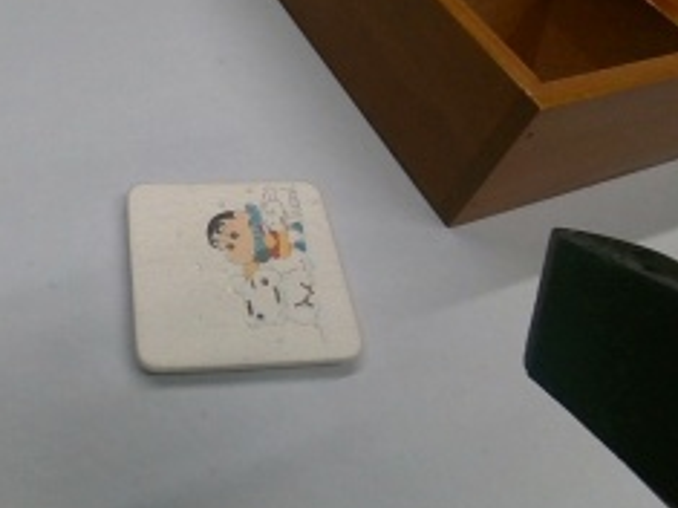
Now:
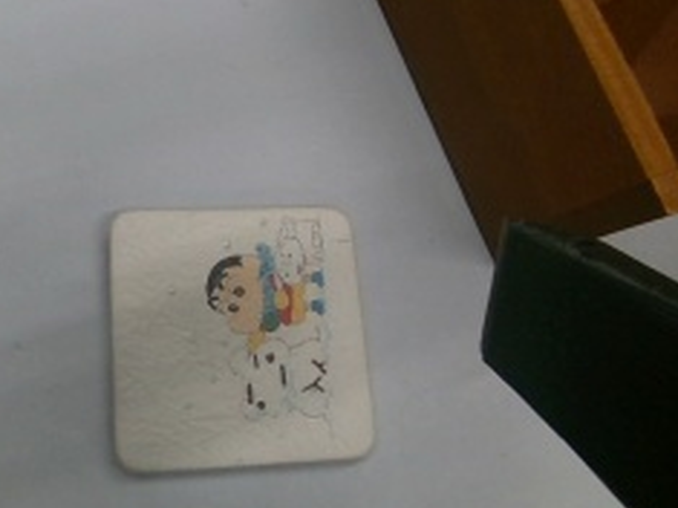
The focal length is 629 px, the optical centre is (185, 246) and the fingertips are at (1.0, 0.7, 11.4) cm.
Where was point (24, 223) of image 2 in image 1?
[55, 197]
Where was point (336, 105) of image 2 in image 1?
[299, 122]
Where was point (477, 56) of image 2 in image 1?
[395, 64]
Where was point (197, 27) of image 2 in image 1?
[186, 75]
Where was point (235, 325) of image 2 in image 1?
[232, 258]
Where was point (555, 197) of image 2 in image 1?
[470, 138]
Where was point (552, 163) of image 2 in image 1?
[461, 112]
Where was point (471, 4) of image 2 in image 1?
[383, 28]
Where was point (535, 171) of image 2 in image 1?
[452, 126]
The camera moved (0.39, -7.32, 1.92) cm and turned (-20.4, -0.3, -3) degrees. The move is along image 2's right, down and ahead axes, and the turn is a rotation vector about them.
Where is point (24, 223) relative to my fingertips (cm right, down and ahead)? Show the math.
Same point in image 1: (55, 197)
Lens distortion: small
Corrected for the turn = (55, 197) rotated by (20.4, 0.3, 3) degrees = (55, -53)
Disparity in y = -53 - 223 = -276 px
Pixels from centre = -53 - 246 = -299 px
Depth = (focal length * move down - pixels from centre * move ahead) / disparity = (629 * (-7.32) - (-299) * 1.92) / (-276) = (-4604.28 - (-574.08)) / (-276) = -4030.2 / (-276) = 14.6 cm
Right of the camera = (x - centre x) * depth / focal length = (24 - 185) * 14.6 / 629 = -3.7 cm
Down from the camera = (y - centre y) * depth / focal length = (223 - 246) * 14.6 / 629 = -0.5 cm
From the fingertips = (right, down, depth) - fingertips = (-3.7, -0.5, 14.6) - (1.0, 0.7, 11.4) = (-4.7, -1.2, 3.2) cm
Between the fingers? no
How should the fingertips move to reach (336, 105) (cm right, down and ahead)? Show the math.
Same point in image 1: (299, 122)
Lens distortion: small
Corrected for the turn = (299, 122) rotated by (20.4, 0.3, 3) degrees = (334, -133)
Disparity in y = -133 - 105 = -238 px
Pixels from centre = -133 - 246 = -379 px
Depth = (focal length * move down - pixels from centre * move ahead) / disparity = (629 * (-7.32) - (-379) * 1.92) / (-238) = (-4604.28 - (-727.68)) / (-238) = -3876.6 / (-238) = 16.3 cm
Right of the camera = (x - centre x) * depth / focal length = (336 - 185) * 16.3 / 629 = 3.9 cm
Down from the camera = (y - centre y) * depth / focal length = (105 - 246) * 16.3 / 629 = -3.7 cm
From the fingertips = (right, down, depth) - fingertips = (3.9, -3.7, 16.3) - (1.0, 0.7, 11.4) = (2.9, -4.4, 4.9) cm
Between the fingers? no
